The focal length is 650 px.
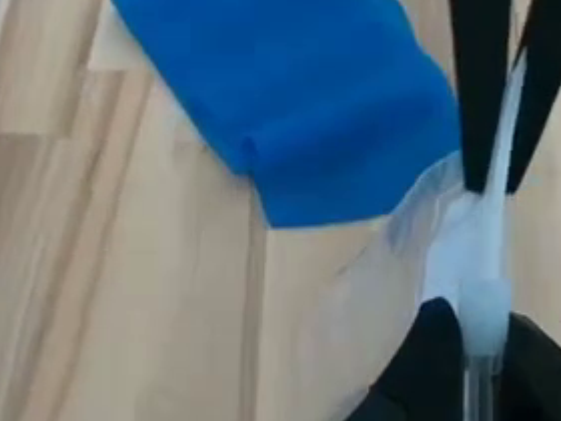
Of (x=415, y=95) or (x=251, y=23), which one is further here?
(x=251, y=23)

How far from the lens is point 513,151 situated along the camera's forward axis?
112 mm

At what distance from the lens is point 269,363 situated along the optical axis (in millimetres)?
257

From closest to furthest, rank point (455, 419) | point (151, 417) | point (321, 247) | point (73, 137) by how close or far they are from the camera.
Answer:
1. point (455, 419)
2. point (151, 417)
3. point (321, 247)
4. point (73, 137)

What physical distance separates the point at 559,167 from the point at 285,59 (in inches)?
5.44

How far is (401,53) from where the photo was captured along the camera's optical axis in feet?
1.001

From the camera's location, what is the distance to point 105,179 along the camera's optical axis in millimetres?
299

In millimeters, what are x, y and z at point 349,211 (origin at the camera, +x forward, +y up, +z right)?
(281, 0, 31)

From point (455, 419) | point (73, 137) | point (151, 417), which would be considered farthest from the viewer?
point (73, 137)

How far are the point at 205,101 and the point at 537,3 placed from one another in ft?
0.707

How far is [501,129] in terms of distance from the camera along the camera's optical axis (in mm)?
111

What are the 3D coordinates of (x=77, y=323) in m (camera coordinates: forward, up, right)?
(0.271, -0.044, -0.076)

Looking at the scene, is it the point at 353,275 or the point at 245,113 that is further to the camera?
the point at 245,113

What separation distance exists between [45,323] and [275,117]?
4.83 inches

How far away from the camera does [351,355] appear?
0.836 feet

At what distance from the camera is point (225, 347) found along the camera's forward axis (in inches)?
10.29

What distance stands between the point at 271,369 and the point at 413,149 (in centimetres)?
11.5

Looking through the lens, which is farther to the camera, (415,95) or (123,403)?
(415,95)

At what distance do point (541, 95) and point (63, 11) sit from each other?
0.945ft

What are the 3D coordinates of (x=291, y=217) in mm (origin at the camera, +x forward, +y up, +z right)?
(282, -3, 6)

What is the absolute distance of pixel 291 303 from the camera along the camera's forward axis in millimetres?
267

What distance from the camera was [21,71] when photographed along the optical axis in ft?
1.075

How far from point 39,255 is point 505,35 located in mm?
228
